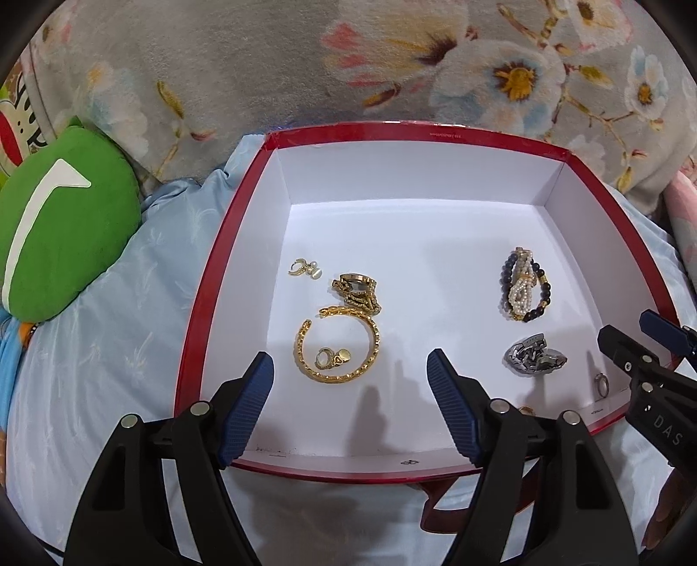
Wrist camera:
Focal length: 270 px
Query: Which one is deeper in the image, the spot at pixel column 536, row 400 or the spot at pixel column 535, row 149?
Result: spot at pixel column 535, row 149
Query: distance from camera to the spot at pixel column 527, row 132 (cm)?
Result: 31.0
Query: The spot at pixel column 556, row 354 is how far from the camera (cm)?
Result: 15.7
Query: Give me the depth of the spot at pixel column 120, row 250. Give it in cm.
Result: 29.5
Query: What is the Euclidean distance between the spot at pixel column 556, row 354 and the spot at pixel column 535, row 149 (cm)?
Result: 20.3
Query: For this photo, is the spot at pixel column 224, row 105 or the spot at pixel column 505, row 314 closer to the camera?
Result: spot at pixel column 505, row 314
